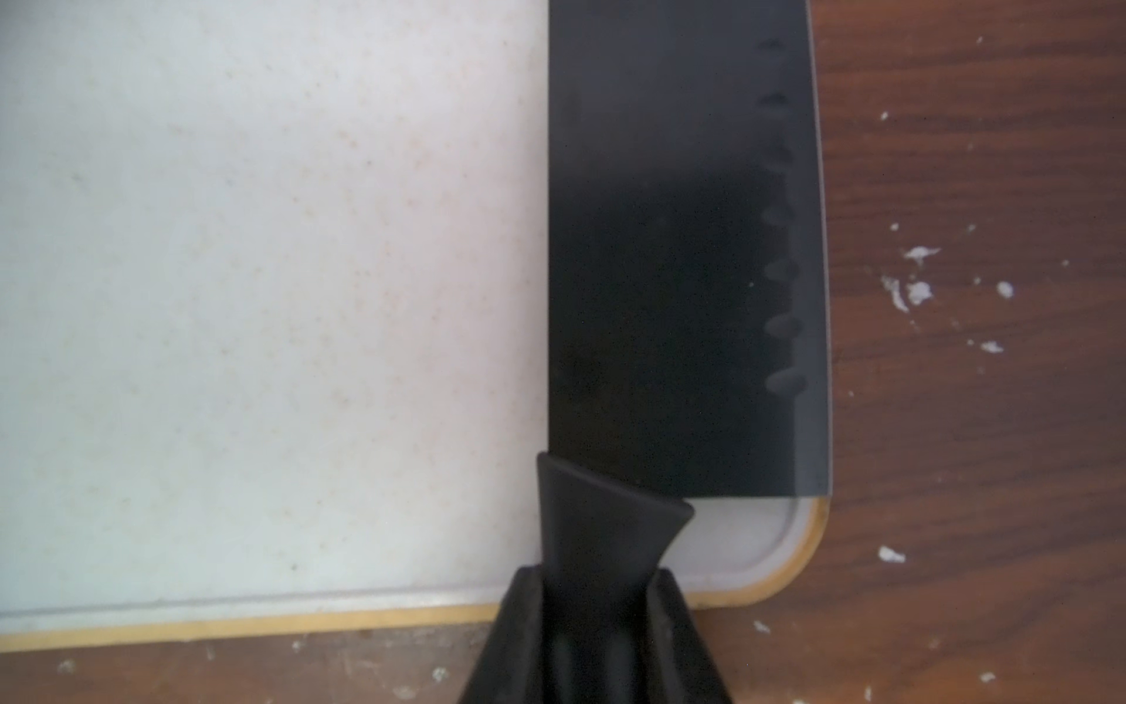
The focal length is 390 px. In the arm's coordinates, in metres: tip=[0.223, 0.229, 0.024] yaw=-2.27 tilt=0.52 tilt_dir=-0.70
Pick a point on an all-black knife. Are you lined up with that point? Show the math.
All-black knife: pixel (671, 274)
Going straight down, the gripper lands at: (577, 578)
Gap right in the image ≈ 0.023 m
Gap up in the image ≈ 0.069 m
Image right, in the arm's axes = (cos(yaw), sin(yaw)) = (cos(-2.27), sin(-2.27)) = (-0.644, -0.765)
Image up, in the arm's axes = (-sin(yaw), cos(yaw)) = (0.765, -0.644)
Move = gap right × image right + gap up × image up = 0.023 × (-0.644, -0.765) + 0.069 × (0.765, -0.644) = (0.038, -0.062) m
Goal = tip + move = (0.223, 0.229) + (0.038, -0.062) = (0.261, 0.167) m
Length of the move = √(0.038² + (-0.062)²) = 0.073 m
Lined up (within 0.02 m)? 0.073 ≥ 0.02, so no
